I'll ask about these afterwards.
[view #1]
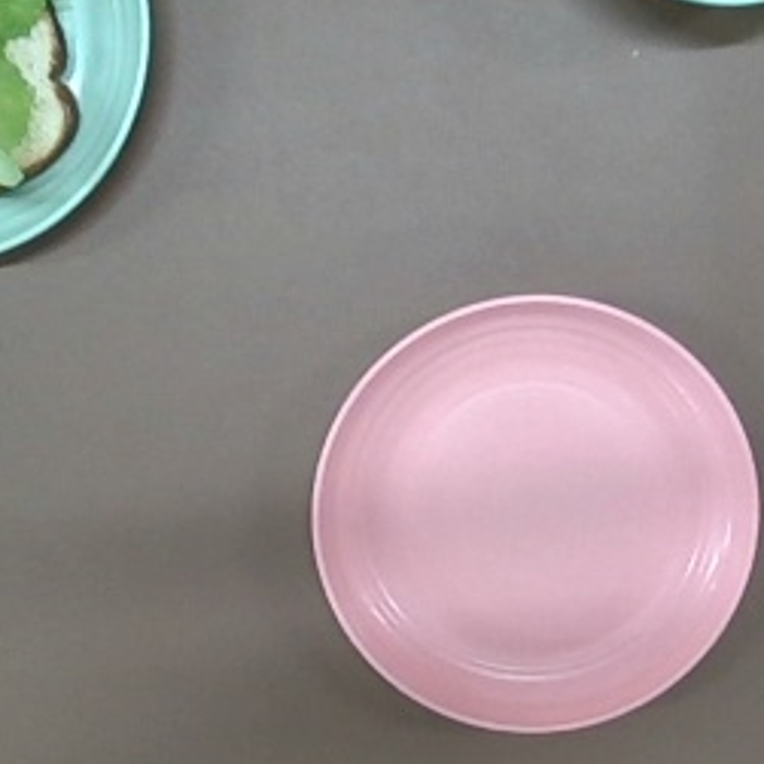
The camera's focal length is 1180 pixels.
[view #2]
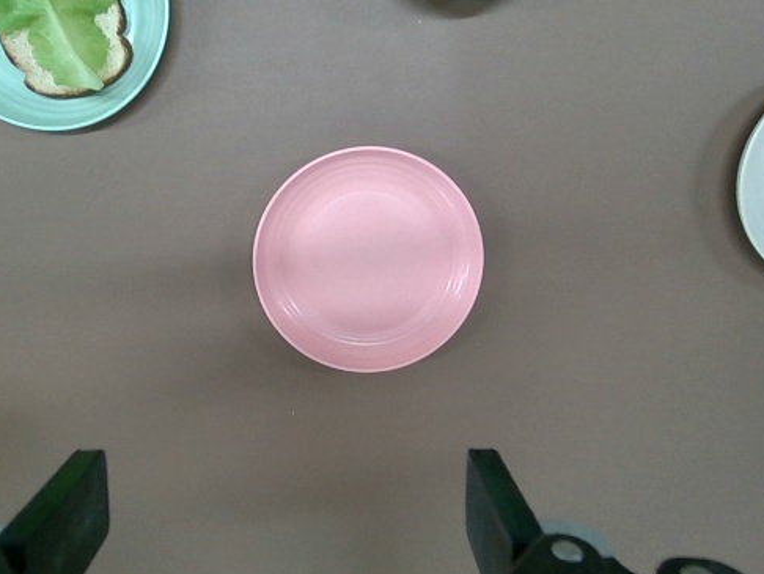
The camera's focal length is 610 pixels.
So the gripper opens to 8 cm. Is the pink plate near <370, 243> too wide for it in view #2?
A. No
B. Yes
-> B.
